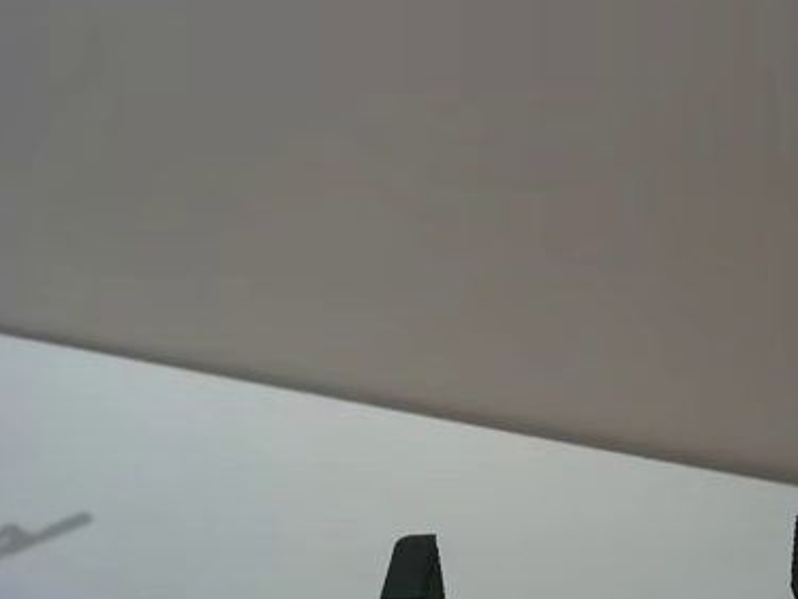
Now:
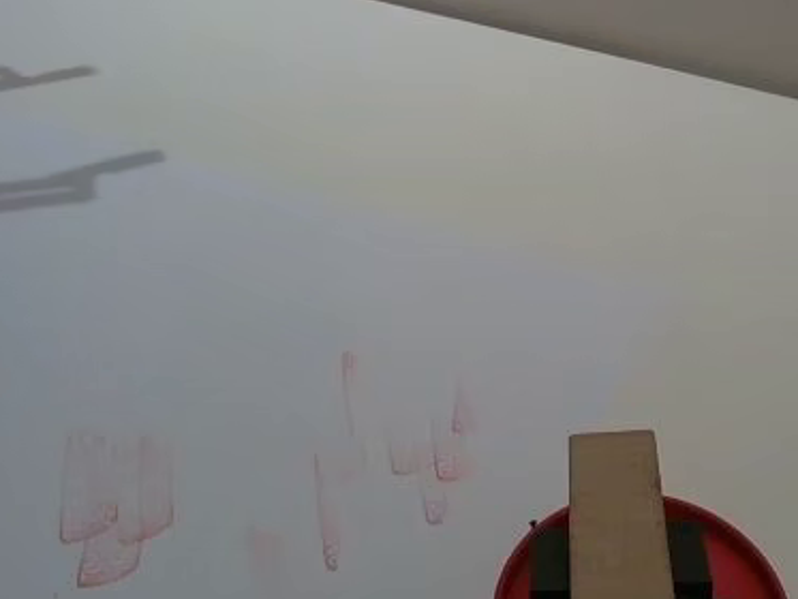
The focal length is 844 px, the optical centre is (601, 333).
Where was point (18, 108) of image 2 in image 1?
[25, 574]
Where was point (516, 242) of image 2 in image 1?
out of view
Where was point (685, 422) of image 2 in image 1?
out of view
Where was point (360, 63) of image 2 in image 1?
[321, 483]
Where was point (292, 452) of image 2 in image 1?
out of view
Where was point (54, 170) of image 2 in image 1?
out of view
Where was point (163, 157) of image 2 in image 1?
out of view
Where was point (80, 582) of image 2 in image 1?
out of view
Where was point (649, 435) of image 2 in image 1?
out of view
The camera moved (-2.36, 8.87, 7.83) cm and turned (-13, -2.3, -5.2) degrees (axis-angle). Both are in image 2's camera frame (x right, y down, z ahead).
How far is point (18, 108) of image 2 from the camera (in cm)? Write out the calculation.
In image 1: (25, 574)
Lens distortion: too large to triangulate
Estimated depth ~ 33.9 cm
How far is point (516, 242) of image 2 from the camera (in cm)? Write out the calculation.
In image 1: out of view, so can't triangulate
Estimated depth ~ 29.4 cm
